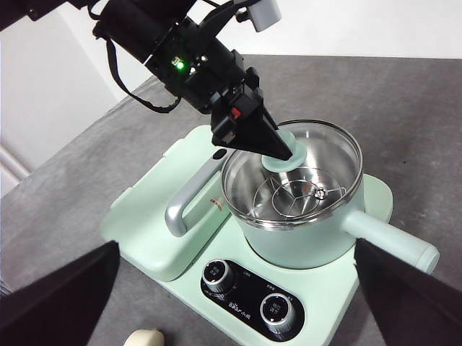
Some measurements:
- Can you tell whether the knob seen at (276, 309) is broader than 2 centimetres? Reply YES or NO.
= YES
